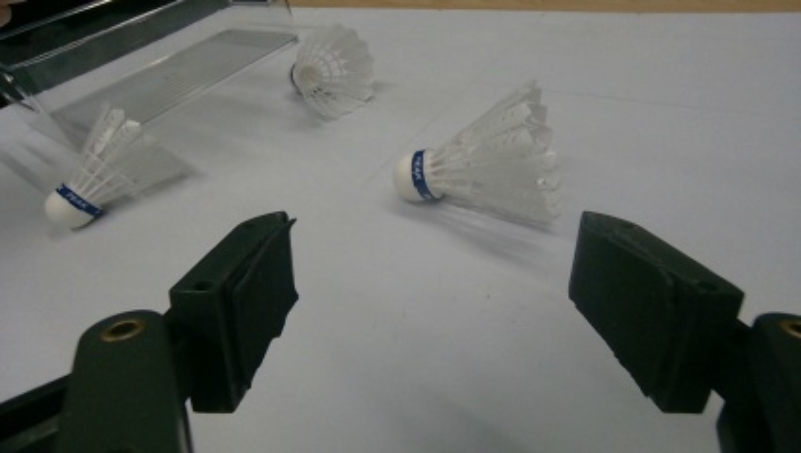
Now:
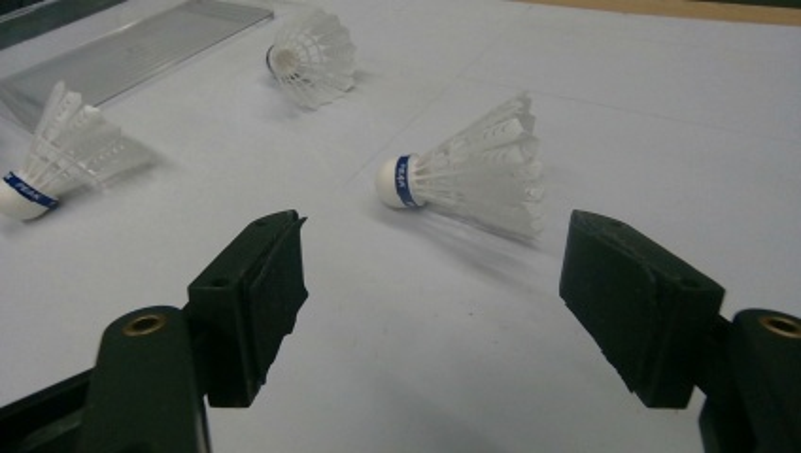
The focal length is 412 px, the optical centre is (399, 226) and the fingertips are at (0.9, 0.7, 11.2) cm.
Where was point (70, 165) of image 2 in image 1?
[113, 176]
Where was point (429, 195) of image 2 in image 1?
[445, 186]
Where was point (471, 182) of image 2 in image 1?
[484, 167]
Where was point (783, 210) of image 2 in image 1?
out of view
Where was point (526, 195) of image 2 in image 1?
[541, 184]
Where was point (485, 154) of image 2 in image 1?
[496, 139]
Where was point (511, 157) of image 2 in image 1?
[521, 139]
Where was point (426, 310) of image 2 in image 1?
[443, 294]
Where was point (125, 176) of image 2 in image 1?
[161, 186]
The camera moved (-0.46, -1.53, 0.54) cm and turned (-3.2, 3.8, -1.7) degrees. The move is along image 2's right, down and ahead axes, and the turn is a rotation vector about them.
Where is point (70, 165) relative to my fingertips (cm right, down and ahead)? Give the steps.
In image 1: (113, 176)
Lens distortion: small
With the camera's turn undone = (113, 176) rotated by (3.2, -3.8, 1.7) degrees = (70, 140)
Disparity in y = 140 - 165 = -25 px
Pixels from centre = 140 - 226 = -86 px
Depth = (focal length · move down - pixels from centre · move ahead) / disparity = (412 · (-1.53) - (-86) · 0.54) / (-25) = (-630.36 - (-46.44)) / (-25) = -583.92 / (-25) = 23.4 cm
Right of the camera ≈ -18.9 cm
Down from the camera ≈ -3.5 cm
From the fingertips = (right, down, depth) - fingertips = (-18.9, -3.5, 23.4) - (0.9, 0.7, 11.2) = (-19.8, -4.2, 12.2) cm
Between the fingers? no
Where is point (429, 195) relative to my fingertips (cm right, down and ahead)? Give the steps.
In image 1: (445, 186)
Lens distortion: small
With the camera's turn undone = (445, 186) rotated by (3.2, -3.8, 1.7) degrees = (419, 164)
Disparity in y = 164 - 195 = -31 px
Pixels from centre = 164 - 226 = -62 px
Depth = (focal length · move down - pixels from centre · move ahead) / disparity = (412 · (-1.53) - (-62) · 0.54) / (-31) = (-630.36 - (-33.48)) / (-31) = -596.88 / (-31) = 19.3 cm
Right of the camera = (x - centre x) · depth / focal length = (429 - 399) · 19.3 / 412 = 1.4 cm
Down from the camera = (y - centre y) · depth / focal length = (195 - 226) · 19.3 / 412 = -1.5 cm
From the fingertips = (right, down, depth) - fingertips = (1.4, -1.5, 19.3) - (0.9, 0.7, 11.2) = (0.5, -2.2, 8.1) cm
Between the fingers? no
